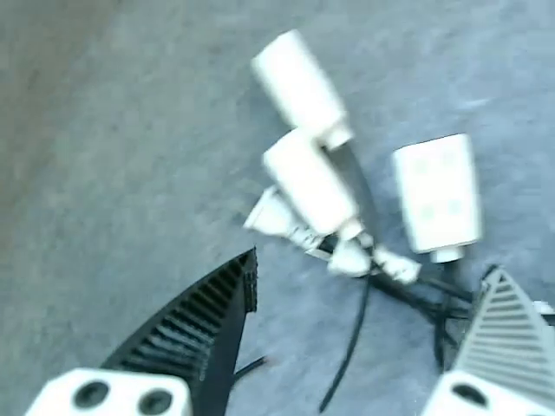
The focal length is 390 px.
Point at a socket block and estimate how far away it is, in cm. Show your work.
Location: (438, 195)
Edge pixels: (429, 140), (452, 261)
Apparent span = √((452 − 429)² + (261 − 140)²) = 123 px
Actual span ≈ 5.9 cm
Distance from the camera = focal length × actual span ÷ apparent span = 390 × 5.9 ÷ 123 = 18.7 cm
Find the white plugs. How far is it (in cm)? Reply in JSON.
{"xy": [308, 182], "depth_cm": 17.9}
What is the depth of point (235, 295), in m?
0.11
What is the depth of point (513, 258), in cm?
18.7
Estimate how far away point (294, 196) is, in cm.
18.3
